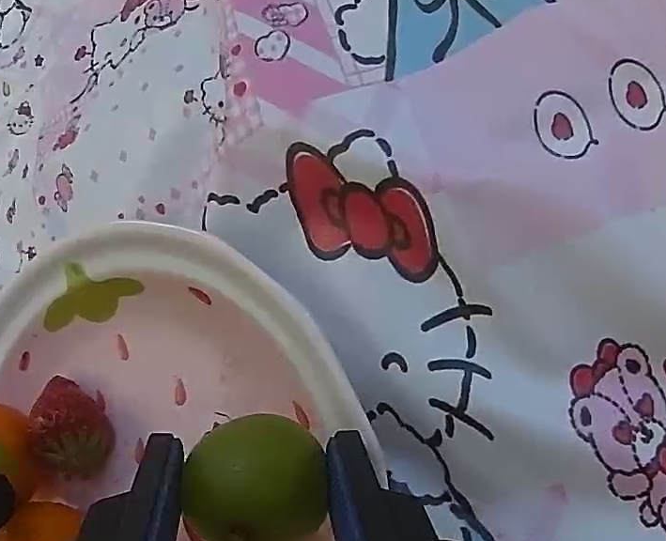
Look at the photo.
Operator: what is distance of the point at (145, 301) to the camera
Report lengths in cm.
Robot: The z-distance from the camera to the point at (145, 301) is 18.7 cm.
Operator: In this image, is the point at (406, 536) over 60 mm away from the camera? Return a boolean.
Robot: True
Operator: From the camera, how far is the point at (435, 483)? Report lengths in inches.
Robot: From the viewpoint of this photo, the point at (435, 483) is 5.4 in away.
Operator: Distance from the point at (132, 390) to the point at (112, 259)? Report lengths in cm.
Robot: The direct distance between the point at (112, 259) and the point at (132, 390) works out to 4.7 cm.
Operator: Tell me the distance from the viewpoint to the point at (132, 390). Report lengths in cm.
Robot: Along the camera's viewing axis, the point at (132, 390) is 19.3 cm out.
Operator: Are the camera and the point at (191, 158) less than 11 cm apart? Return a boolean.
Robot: False
